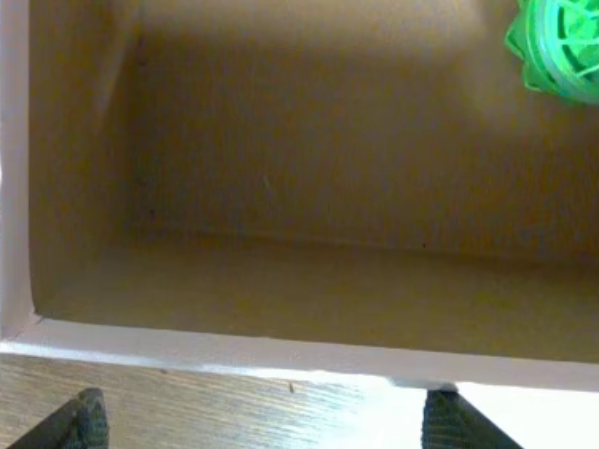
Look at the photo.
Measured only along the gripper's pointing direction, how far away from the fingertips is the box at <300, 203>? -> around 10.0 cm
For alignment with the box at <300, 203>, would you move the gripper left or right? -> right
